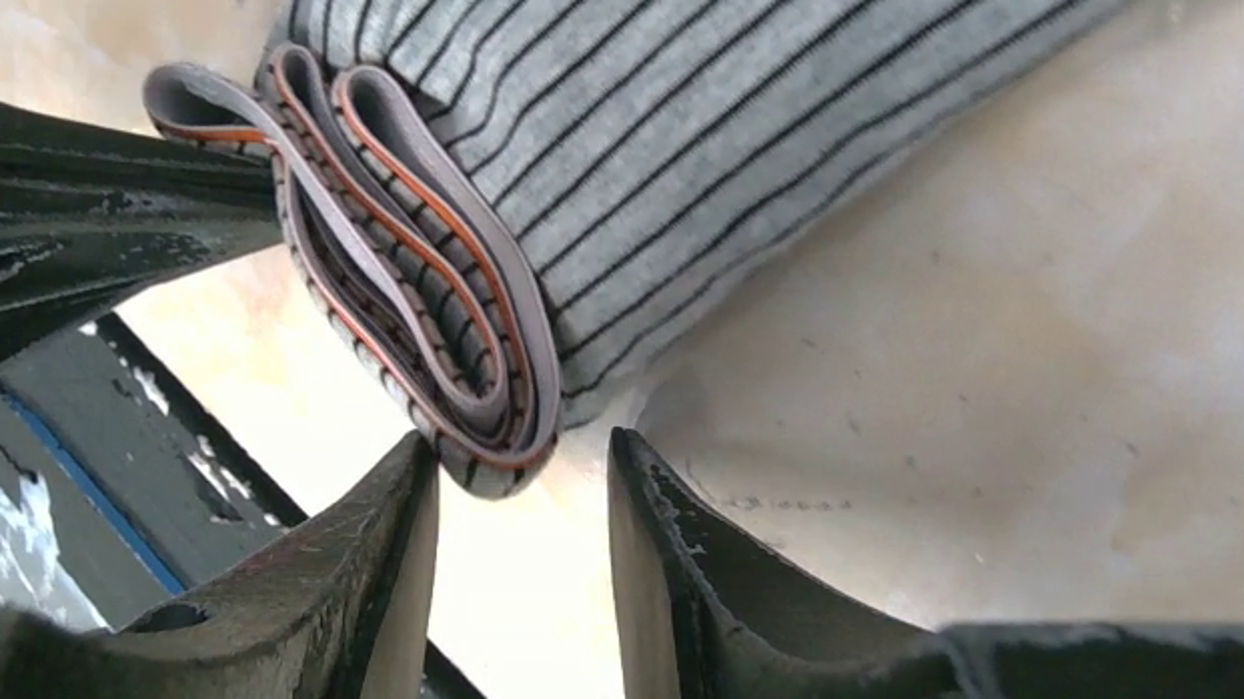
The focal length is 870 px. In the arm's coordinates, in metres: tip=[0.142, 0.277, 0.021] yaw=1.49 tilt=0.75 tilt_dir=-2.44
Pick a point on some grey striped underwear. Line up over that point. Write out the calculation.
Grey striped underwear: pixel (628, 41)
Where the gripper would land: (552, 427)
Offset right in the picture ≈ 0.015 m
Offset up in the picture ≈ 0.066 m
Picture right, in the arm's axes = (cos(yaw), sin(yaw)) = (cos(1.49), sin(1.49)) = (0.081, 0.997)
Picture up, in the arm's axes = (-sin(yaw), cos(yaw)) = (-0.997, 0.081)
Move = offset right × picture right + offset up × picture up = 0.015 × (0.081, 0.997) + 0.066 × (-0.997, 0.081) = (-0.065, 0.020) m
Target = tip + move = (0.142, 0.277) + (-0.065, 0.020) = (0.077, 0.297) m
Length of the move = √((-0.065)² + 0.020²) = 0.068 m
Lined up to begin with (within 0.02 m)? 0.068 ≥ 0.02, so no
